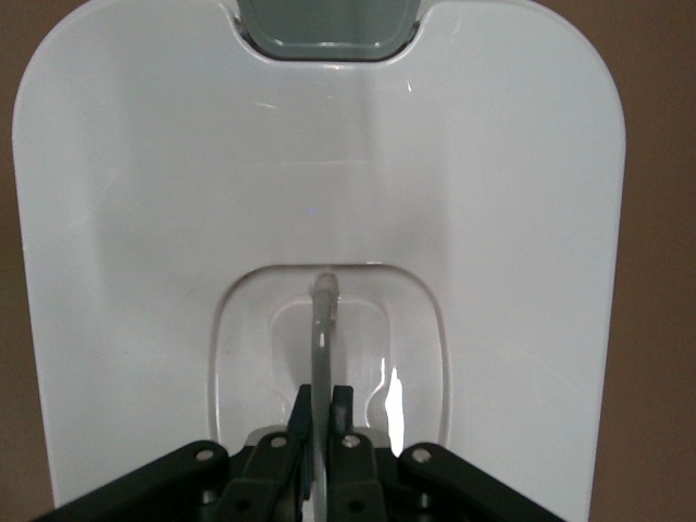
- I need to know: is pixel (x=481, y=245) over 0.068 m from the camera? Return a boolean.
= True
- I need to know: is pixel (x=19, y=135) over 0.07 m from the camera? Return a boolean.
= True
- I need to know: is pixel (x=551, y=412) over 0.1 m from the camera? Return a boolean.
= True
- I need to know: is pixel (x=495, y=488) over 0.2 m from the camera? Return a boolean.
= False
